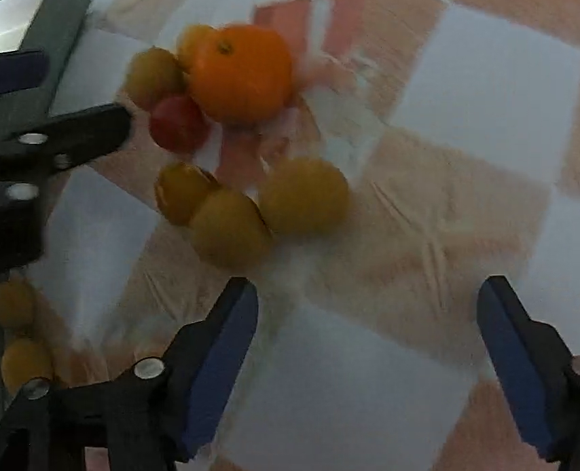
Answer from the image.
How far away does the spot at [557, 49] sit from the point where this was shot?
12.6 cm
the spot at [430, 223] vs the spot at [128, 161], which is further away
The spot at [128, 161]
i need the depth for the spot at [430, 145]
13.4 cm
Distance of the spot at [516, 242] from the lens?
11.8 cm
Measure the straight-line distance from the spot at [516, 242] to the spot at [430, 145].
4.4 cm
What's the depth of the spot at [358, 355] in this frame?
12.6 cm
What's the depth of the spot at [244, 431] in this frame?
13.1 cm
